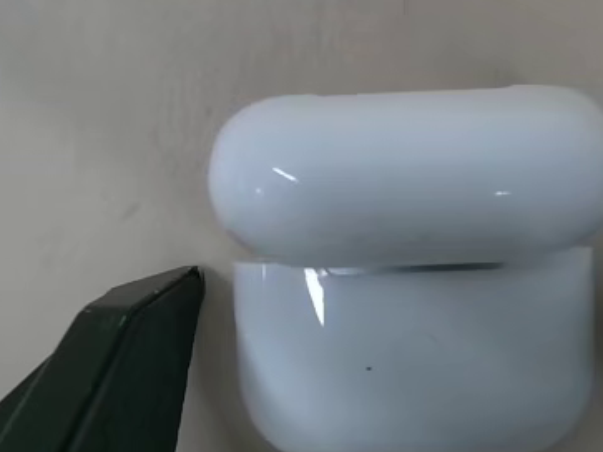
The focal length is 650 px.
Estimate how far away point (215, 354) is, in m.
0.10
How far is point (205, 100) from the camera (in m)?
0.10
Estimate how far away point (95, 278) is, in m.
0.10
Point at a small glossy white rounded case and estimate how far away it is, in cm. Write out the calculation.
Pixel: (414, 313)
Edge pixels: (236, 285), (592, 269)
Size in the image = √((592 − 236)² + (285 − 269)²) = 356 px
Real size ≈ 4.9 cm
Distance = focal length × real size ÷ size in the image = 650 × 4.9 ÷ 356 = 8.9 cm
